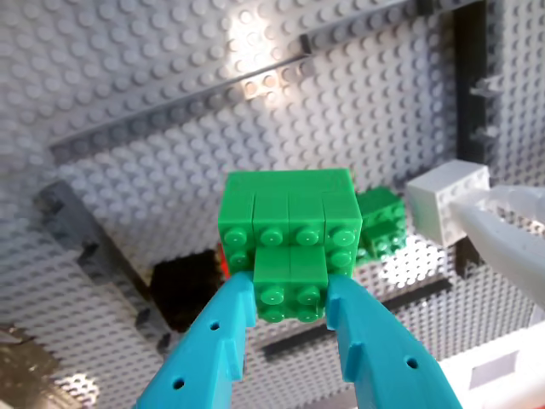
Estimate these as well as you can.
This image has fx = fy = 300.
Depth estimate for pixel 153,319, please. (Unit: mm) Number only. 153
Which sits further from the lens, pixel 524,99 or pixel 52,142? pixel 524,99
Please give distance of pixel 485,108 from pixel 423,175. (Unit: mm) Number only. 40
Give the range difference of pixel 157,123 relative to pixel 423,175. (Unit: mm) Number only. -44
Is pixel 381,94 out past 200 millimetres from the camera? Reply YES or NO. NO
